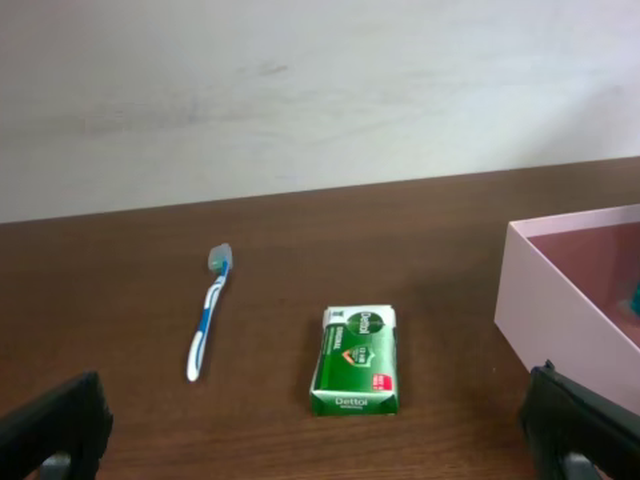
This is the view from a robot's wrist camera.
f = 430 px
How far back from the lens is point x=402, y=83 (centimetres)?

55.8

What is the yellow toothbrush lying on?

The toothbrush is blue and white, not yellow; it lies on a brown wooden surface.

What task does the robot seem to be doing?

It seems to be picking up items from the table to put them in the open box.

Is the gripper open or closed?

The gripper is open, with its fingers wide apart.

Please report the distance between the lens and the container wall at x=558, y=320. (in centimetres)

26.0

